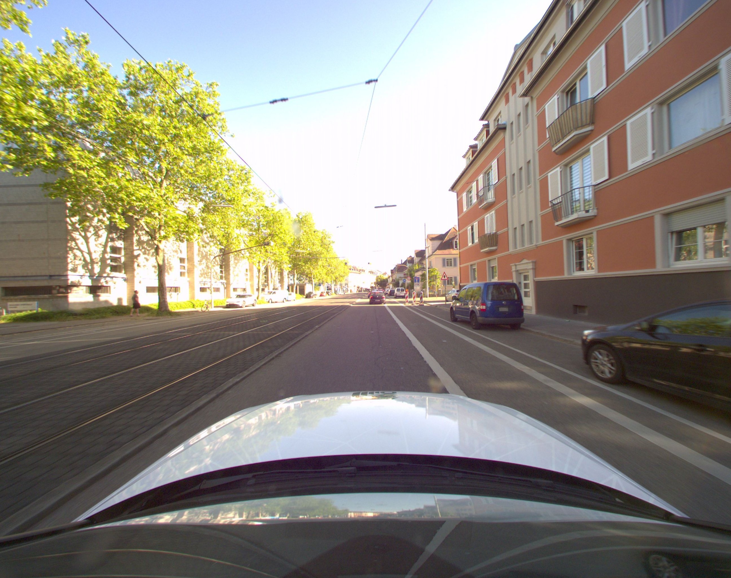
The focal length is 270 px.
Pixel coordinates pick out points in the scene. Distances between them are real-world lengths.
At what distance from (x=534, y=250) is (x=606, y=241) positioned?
4.36 m

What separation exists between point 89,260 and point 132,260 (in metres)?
2.91

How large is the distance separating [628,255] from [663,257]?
3.22 feet

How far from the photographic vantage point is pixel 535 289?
13.9 metres

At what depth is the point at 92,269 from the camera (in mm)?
19827

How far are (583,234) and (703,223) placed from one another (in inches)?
148

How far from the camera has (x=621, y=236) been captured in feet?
29.6

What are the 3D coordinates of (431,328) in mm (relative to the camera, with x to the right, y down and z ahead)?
(2316, 1569, 10503)

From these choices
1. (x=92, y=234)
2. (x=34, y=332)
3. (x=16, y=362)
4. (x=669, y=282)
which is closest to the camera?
(x=16, y=362)

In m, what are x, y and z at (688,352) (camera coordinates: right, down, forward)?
(3.83, 0.77, 3.29)

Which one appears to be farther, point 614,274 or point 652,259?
point 614,274

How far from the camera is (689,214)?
7.21 m

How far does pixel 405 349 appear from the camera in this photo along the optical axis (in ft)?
22.8

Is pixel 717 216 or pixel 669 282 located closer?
pixel 717 216

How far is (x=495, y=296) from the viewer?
398 inches

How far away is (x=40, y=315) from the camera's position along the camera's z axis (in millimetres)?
17386

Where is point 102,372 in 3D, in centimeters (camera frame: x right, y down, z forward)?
(-502, 156, 512)

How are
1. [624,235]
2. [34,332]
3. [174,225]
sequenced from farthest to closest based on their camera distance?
[174,225]
[34,332]
[624,235]

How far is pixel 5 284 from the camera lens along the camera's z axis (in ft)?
60.3

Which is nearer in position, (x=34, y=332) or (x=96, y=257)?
(x=34, y=332)

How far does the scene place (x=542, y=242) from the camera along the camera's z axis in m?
13.1

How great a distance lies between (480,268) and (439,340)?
1457cm

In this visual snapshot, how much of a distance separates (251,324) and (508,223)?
15.3m
